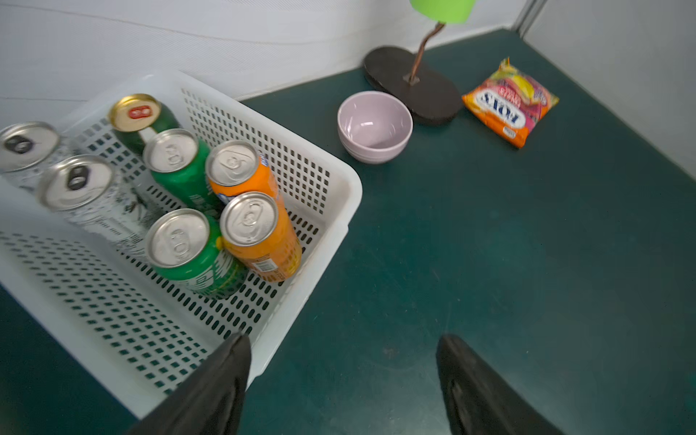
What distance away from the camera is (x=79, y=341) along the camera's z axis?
0.188 m

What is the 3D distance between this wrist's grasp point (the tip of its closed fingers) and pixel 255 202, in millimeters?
172

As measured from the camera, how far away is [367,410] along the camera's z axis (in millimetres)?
263

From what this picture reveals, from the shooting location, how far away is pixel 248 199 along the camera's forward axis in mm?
234

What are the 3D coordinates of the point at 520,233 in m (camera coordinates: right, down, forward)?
(0.261, 0.032, 0.363)

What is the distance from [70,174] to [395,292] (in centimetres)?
34.6

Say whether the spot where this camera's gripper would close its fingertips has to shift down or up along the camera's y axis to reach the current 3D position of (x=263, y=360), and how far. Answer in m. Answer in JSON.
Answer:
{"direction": "down", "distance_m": 0.066}

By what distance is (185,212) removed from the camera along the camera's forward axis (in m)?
0.228

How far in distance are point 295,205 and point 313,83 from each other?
261mm

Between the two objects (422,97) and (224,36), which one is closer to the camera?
(224,36)

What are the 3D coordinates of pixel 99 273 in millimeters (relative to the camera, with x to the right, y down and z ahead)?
(-274, 66, 271)

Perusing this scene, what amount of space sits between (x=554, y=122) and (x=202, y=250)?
0.611 metres

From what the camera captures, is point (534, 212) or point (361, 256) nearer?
point (361, 256)

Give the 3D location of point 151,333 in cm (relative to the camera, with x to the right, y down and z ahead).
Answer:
(-18.9, 11.4, 23.8)

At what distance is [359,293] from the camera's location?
1.034ft

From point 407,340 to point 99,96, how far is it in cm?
46.1

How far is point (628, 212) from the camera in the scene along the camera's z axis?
387 millimetres

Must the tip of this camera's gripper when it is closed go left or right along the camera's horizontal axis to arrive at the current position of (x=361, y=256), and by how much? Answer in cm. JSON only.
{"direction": "right", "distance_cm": 2.2}

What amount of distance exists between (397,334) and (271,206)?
0.682ft

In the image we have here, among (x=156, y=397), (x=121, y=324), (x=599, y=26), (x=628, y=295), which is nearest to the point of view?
(x=156, y=397)

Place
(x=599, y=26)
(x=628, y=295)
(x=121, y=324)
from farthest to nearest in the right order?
(x=599, y=26)
(x=628, y=295)
(x=121, y=324)

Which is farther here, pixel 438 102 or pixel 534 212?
pixel 438 102

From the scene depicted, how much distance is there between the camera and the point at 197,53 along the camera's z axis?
37.3 centimetres

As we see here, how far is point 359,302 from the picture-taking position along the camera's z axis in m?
0.310

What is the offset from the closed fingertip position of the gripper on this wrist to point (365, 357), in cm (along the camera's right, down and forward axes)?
(2.4, 11.1, 19.0)

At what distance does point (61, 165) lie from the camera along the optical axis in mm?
211

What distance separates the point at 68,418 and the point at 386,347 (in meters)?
0.341
